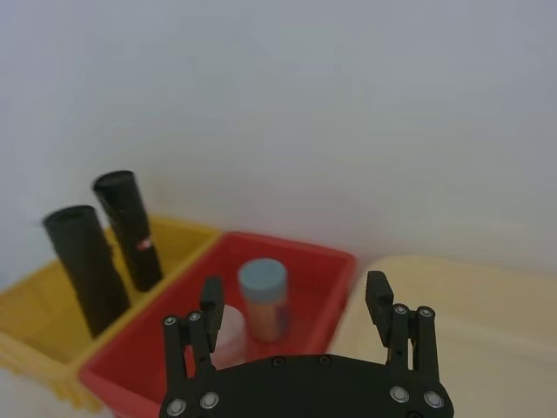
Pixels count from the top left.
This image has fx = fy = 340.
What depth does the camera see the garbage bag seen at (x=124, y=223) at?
41.3 cm.

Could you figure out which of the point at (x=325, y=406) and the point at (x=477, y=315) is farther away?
The point at (x=477, y=315).

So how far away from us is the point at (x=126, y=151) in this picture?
49.0 cm.

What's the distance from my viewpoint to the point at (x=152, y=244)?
45.4 cm.

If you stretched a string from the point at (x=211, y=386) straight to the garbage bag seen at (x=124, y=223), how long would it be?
35.5 cm.

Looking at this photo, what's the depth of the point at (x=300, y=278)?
42.7 cm.

